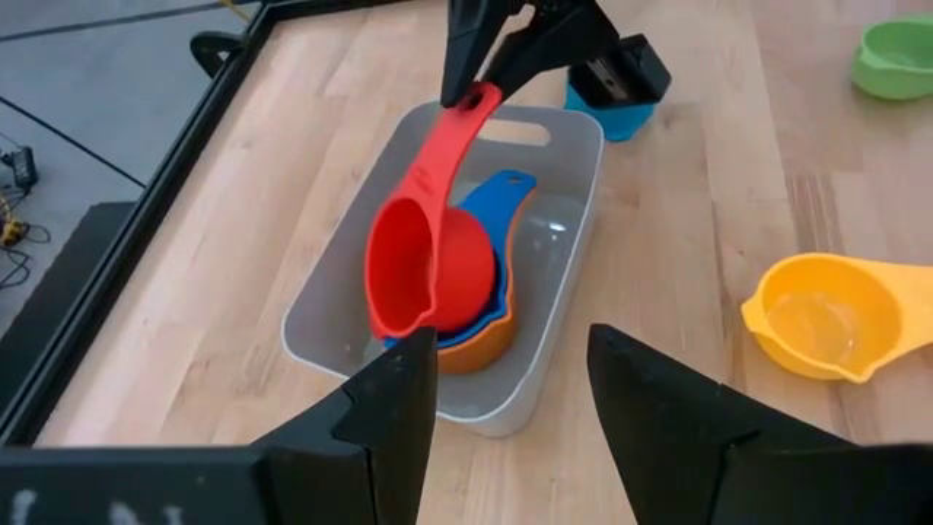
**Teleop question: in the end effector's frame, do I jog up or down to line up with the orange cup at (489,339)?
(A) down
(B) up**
(A) down

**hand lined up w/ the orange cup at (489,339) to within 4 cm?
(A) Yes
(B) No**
(B) No

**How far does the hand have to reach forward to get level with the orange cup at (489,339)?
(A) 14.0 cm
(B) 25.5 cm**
(A) 14.0 cm

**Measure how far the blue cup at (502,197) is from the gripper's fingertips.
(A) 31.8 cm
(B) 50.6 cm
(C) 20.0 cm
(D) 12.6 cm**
(C) 20.0 cm

